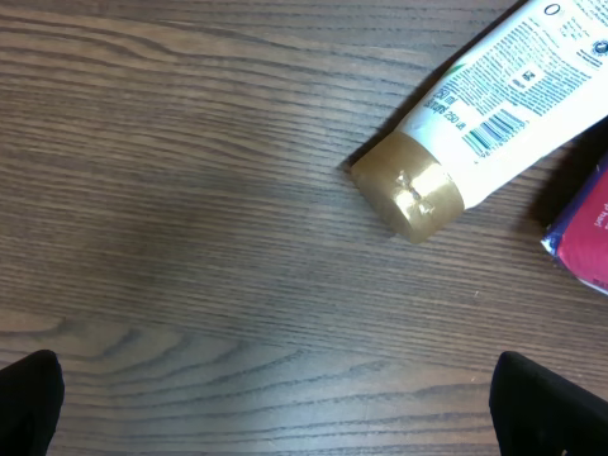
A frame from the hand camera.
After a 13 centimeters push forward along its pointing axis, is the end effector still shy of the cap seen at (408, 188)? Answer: no
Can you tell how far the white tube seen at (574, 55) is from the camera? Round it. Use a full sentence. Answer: From where the picture was taken, the white tube seen at (574, 55) is about 17 centimeters away.
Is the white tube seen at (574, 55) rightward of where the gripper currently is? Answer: yes
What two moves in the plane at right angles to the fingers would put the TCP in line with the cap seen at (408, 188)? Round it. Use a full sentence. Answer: The end effector points straight at the cap seen at (408, 188) after shifting 6 centimeters to the right and 1 centimeter up.
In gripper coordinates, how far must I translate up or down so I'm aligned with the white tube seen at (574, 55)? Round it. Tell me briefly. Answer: It's 6 centimeters up in the gripper's frame.
